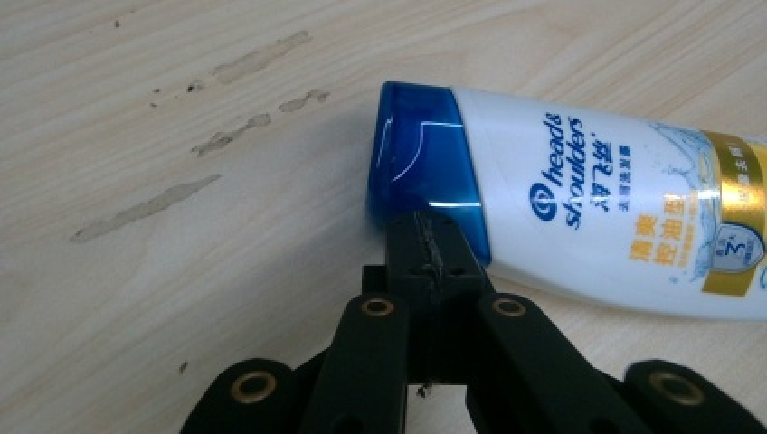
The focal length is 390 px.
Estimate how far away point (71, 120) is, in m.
0.135
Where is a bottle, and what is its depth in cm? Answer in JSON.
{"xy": [603, 203], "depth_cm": 11.5}
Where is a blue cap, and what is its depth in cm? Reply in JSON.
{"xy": [422, 170], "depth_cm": 11.8}
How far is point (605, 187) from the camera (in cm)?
11.5
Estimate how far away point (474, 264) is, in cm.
8.0
